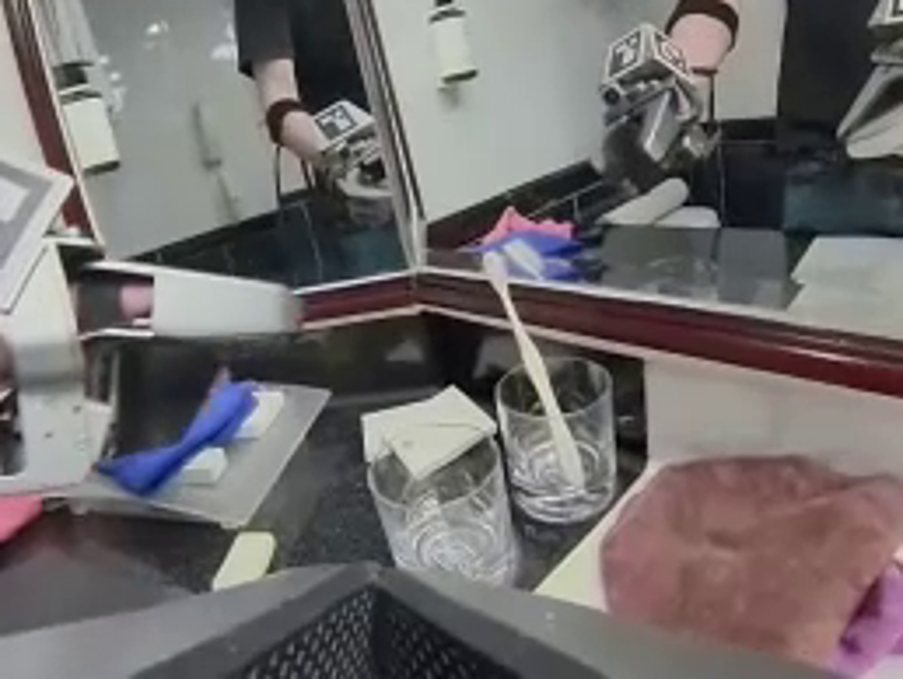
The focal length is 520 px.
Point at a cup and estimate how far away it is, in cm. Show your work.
Position in the image: (544, 495)
Opposite edges: (504, 447), (612, 438)
Span in the image = √((612 - 504)² + (447 - 438)²) = 108 px
Actual span ≈ 7.2 cm
Depth = focal length · actual span / span in the image = 520 · 7.2 / 108 = 34.7 cm
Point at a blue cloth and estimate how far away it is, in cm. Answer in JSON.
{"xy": [148, 477], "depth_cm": 39.4}
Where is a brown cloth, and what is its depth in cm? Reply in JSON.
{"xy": [764, 551], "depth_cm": 22.2}
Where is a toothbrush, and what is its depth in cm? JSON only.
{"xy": [491, 264], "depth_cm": 40.1}
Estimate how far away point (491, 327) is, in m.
0.452
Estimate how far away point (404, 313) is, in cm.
52.0
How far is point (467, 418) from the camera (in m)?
0.449
